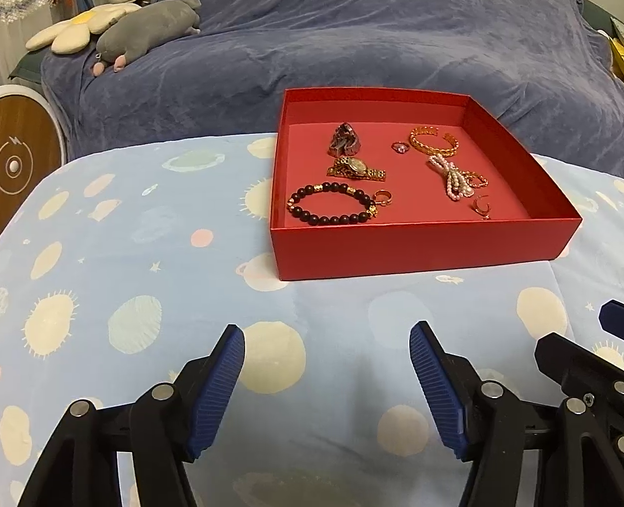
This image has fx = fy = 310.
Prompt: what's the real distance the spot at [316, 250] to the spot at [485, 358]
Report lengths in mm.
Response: 128mm

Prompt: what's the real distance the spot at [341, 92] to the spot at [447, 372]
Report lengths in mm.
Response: 337mm

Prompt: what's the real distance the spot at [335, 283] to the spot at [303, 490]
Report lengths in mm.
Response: 133mm

